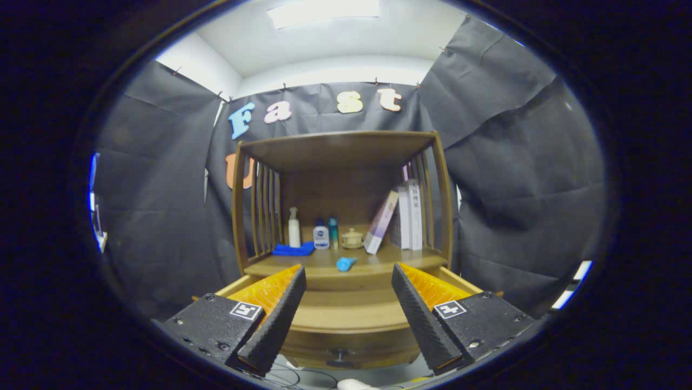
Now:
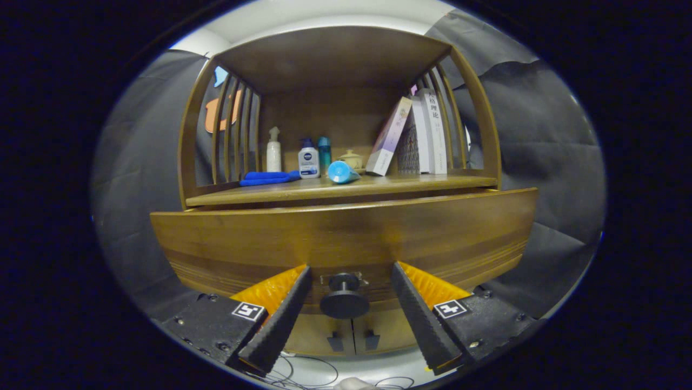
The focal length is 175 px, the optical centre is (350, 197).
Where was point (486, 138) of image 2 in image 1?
[445, 231]
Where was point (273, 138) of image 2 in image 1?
[293, 216]
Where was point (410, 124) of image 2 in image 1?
[397, 212]
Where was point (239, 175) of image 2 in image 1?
[271, 245]
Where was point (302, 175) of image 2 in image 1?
[316, 246]
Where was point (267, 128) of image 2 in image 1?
[288, 205]
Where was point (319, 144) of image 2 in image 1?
[329, 224]
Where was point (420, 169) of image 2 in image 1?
[402, 247]
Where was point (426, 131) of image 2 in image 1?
[408, 218]
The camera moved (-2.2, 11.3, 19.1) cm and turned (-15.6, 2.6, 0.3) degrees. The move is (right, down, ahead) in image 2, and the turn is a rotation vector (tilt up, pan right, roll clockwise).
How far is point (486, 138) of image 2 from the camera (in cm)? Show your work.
Match in image 1: (445, 231)
Lens distortion: too large to triangulate
Estimated depth ≈ 22.7 cm
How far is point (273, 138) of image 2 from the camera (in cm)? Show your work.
Match in image 1: (293, 216)
Lens distortion: too large to triangulate
Estimated depth ≈ 48.2 cm
